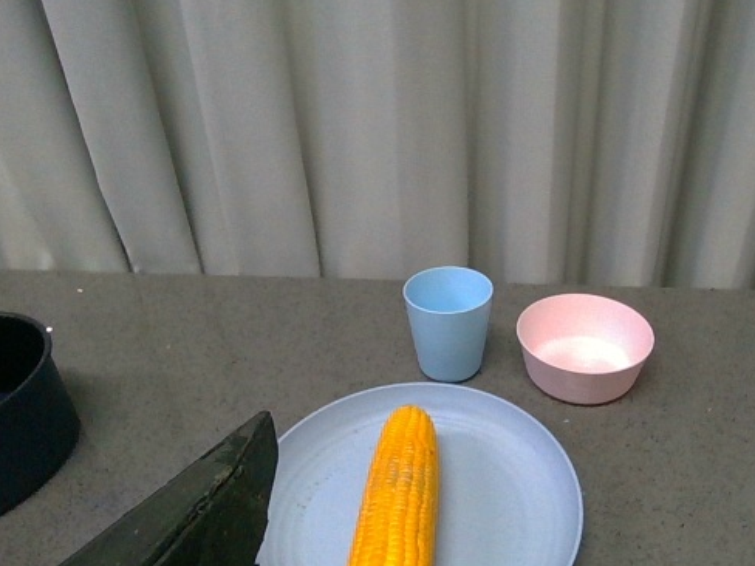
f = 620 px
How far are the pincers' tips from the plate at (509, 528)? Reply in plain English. Roughly 34.3 cm.
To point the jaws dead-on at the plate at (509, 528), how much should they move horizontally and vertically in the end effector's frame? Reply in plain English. You'd move 1.9 cm right and 27.6 cm down.
